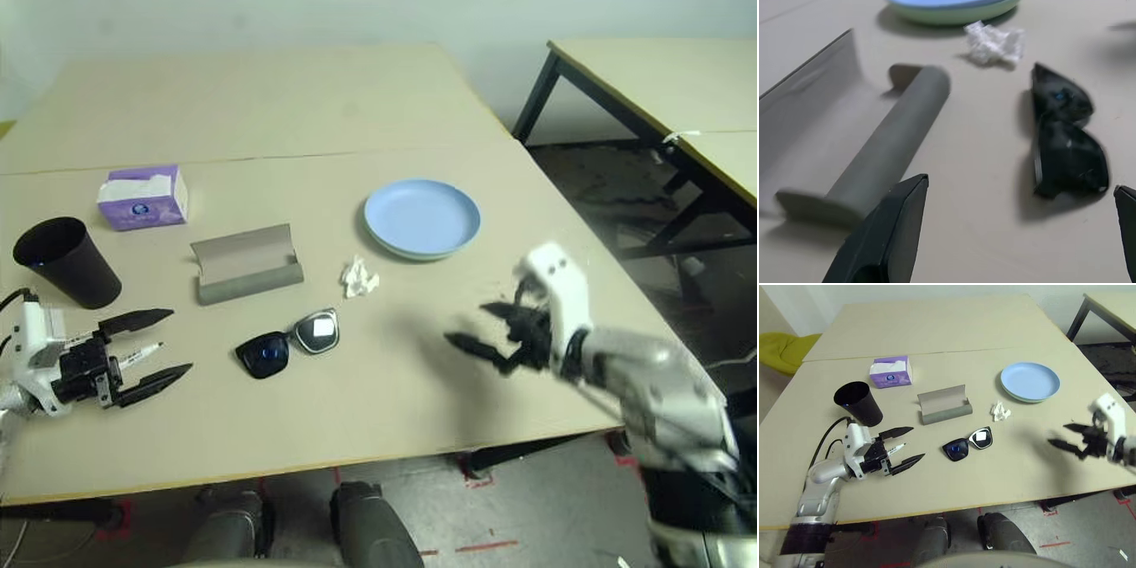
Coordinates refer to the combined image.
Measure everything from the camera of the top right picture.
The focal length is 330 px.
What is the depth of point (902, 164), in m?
0.219
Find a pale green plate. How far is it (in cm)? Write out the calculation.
Location: (975, 10)
Edges: (901, 15), (1014, 6)
Size in the image = sqrt((1014 - 901)**2 + (15 - 6)**2) = 113 px
True size ~ 14.2 cm
Distance from the camera = focal length * true size / size in the image = 330 * 14.2 / 113 = 41.5 cm
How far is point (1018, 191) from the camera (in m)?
0.215
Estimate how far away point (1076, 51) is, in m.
0.352
